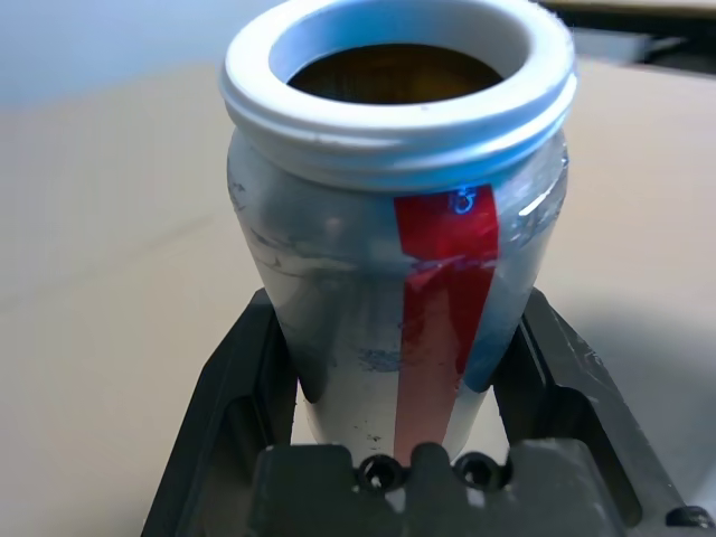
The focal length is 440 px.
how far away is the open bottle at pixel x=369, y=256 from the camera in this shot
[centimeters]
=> That's 5.9 centimeters.
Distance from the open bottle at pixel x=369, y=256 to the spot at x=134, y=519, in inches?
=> They're about 7.8 inches apart.
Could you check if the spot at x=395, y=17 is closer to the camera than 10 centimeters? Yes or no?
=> Yes
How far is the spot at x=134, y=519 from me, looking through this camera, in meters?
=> The spot at x=134, y=519 sits about 0.191 meters away.
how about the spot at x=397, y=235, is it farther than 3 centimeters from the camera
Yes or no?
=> Yes
